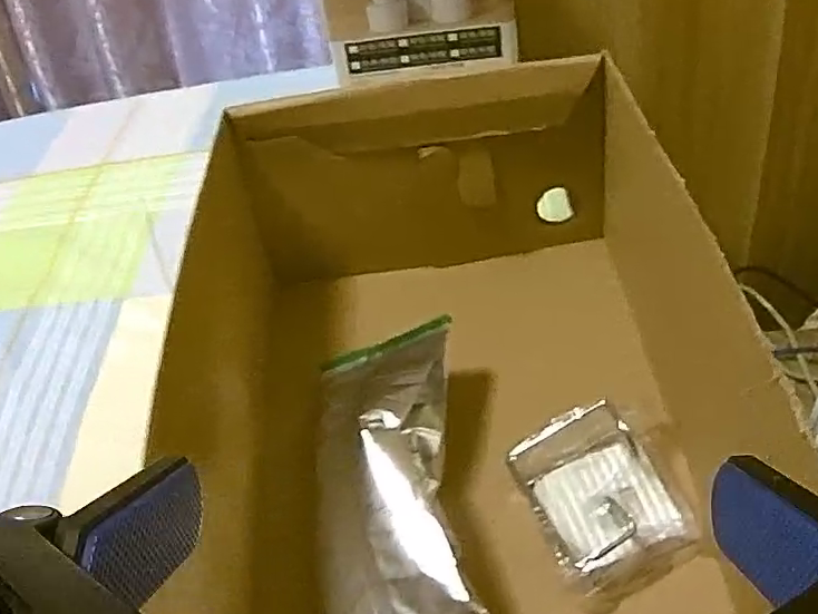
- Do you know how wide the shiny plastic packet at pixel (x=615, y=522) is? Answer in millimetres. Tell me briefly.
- 59 millimetres wide.
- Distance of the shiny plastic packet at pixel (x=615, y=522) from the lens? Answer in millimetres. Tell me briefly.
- It's about 347 millimetres away.
